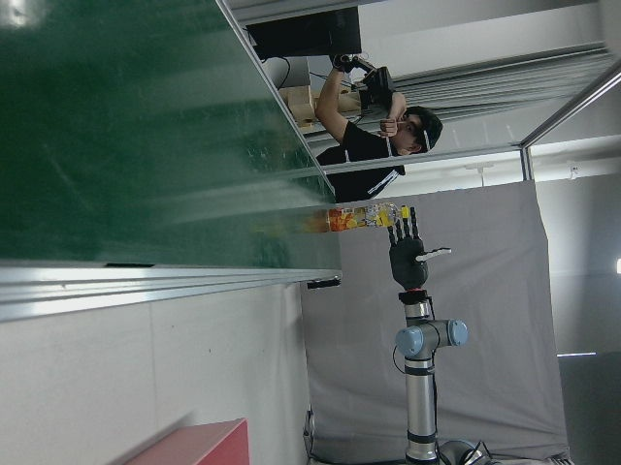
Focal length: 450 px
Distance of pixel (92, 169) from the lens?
19.7 centimetres
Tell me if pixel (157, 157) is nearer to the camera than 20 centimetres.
no
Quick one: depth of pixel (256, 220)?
48.0 centimetres
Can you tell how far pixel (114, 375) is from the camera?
53.5 centimetres
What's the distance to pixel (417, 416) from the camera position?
123.0 centimetres
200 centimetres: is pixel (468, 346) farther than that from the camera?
no
